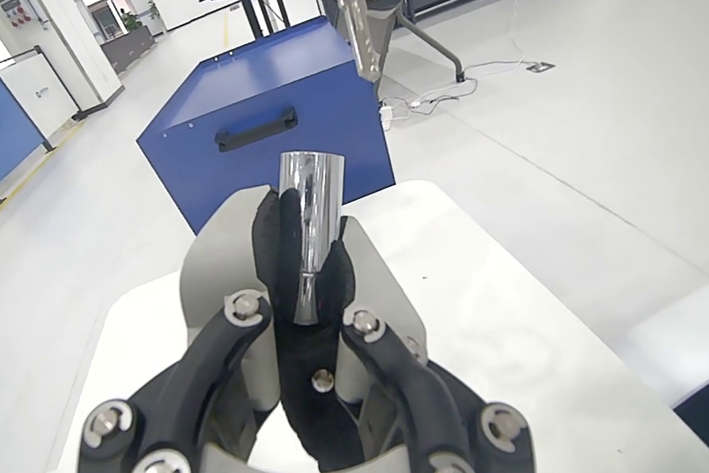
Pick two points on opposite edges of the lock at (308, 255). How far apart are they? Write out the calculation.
Actual size ~ 5.4 cm
Edge pixels: (307, 324), (312, 152)
Size in the image = sqrt((312 - 307)**2 + (324 - 152)**2) = 172 px
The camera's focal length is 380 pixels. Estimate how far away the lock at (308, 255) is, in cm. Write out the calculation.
Distance = focal length * actual size / size in the image = 380 * 5.4 / 172 = 11.9 cm
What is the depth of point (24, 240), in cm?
271.3
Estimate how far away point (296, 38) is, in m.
1.039
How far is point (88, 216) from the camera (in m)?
2.688
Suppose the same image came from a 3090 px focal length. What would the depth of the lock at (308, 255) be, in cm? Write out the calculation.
Distance = focal length * actual size / size in the image = 3090 * 5.4 / 172 = 97.0 cm
